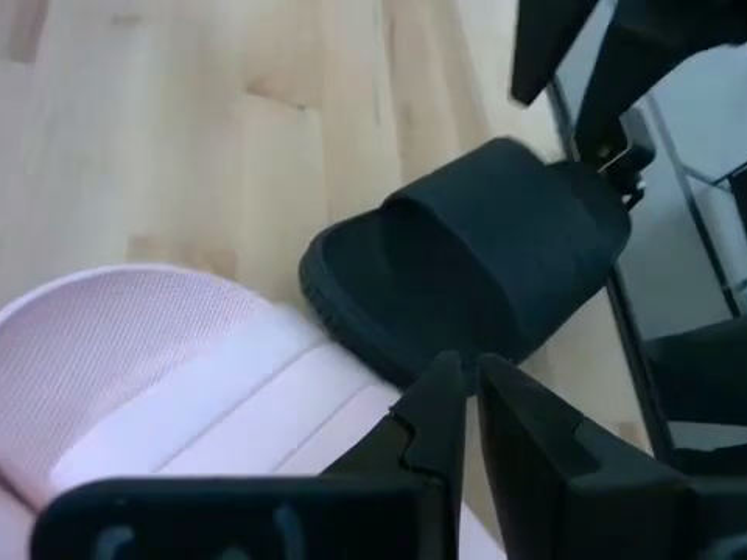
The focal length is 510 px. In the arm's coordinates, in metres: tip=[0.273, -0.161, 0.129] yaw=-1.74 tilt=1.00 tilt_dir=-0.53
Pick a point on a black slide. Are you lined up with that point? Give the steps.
Black slide: at (458, 271)
Where the gripper would land, going straight down: (300, 476)
Gap right in the image ≈ 0.035 m
Gap up in the image ≈ 0.072 m
Image right, in the arm's axes = (cos(yaw), sin(yaw)) = (cos(-1.74), sin(-1.74)) = (-0.168, -0.986)
Image up, in the arm's axes = (-sin(yaw), cos(yaw)) = (0.986, -0.168)
Move = gap right × image right + gap up × image up = 0.035 × (-0.168, -0.986) + 0.072 × (0.986, -0.168) = (0.065, -0.047) m
Target = tip + move = (0.273, -0.161) + (0.065, -0.047) = (0.338, -0.208) m
Length of the move = √(0.065² + (-0.047)²) = 0.080 m
Lined up (within 0.02 m)? 0.080 ≥ 0.02, so no
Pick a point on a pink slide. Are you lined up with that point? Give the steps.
Pink slide: at (143, 374)
Where the gripper would land, going straight down: (300, 476)
Gap right in the image ≈ -0.065 m
Gap up in the image ≈ 0.022 m
Image right, in the arm's axes = (cos(yaw), sin(yaw)) = (cos(-1.74), sin(-1.74)) = (-0.168, -0.986)
Image up, in the arm's axes = (-sin(yaw), cos(yaw)) = (0.986, -0.168)
Move = gap right × image right + gap up × image up = -0.065 × (-0.168, -0.986) + 0.022 × (0.986, -0.168) = (0.033, 0.060) m
Target = tip + move = (0.273, -0.161) + (0.033, 0.060) = (0.306, -0.101) m
Length of the move = √(0.033² + 0.060²) = 0.068 m
Lined up (within 0.02 m)? 0.068 ≥ 0.02, so no
